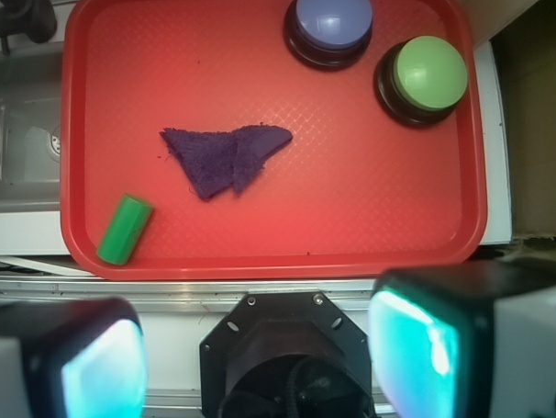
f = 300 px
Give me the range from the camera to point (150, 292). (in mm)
It's roughly 267 millimeters from the lens.
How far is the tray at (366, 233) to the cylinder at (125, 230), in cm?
Around 22.5 centimeters, point to point.
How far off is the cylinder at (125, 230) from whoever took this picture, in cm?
Around 26.0 centimeters.
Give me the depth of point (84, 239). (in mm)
I'd estimate 270 millimeters.
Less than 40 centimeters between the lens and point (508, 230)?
Yes
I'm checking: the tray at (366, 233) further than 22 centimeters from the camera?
Yes
